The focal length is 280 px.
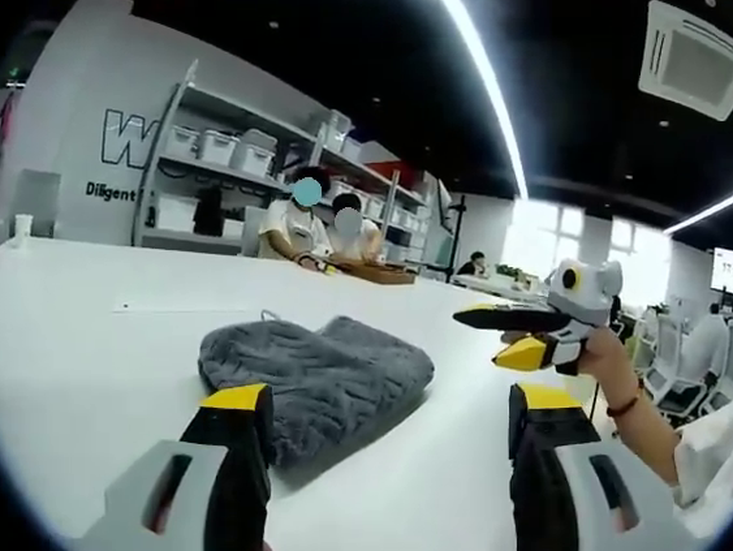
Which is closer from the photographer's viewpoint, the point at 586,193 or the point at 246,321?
the point at 246,321

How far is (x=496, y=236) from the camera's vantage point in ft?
17.572

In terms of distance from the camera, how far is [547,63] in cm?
152.9

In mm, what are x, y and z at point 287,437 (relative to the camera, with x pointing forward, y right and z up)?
(156, -55, -107)

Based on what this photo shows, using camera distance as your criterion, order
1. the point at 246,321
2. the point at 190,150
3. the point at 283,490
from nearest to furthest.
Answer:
1. the point at 283,490
2. the point at 246,321
3. the point at 190,150

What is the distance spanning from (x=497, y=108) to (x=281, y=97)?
7.881 ft

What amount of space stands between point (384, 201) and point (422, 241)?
4.359 feet

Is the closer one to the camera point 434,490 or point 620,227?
point 434,490

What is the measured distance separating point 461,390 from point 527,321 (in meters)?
0.149

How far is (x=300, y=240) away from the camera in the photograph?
1659 millimetres

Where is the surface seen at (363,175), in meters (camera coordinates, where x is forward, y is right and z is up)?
(3.455, -0.047, 1.310)

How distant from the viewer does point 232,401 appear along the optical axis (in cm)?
9.0

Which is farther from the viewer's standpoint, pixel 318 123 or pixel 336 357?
pixel 318 123

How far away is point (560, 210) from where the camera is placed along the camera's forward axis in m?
4.736

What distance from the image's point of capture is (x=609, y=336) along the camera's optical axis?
0.224m

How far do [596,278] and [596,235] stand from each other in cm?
605.5

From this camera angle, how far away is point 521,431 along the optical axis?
74mm

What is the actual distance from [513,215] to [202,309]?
6.016m

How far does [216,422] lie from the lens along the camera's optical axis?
73mm

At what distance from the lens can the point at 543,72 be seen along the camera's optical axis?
5.511ft

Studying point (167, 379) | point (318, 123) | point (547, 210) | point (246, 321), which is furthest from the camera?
point (547, 210)

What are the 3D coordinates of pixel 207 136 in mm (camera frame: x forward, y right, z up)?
(1639, -1226, 1028)

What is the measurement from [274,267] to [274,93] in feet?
8.599
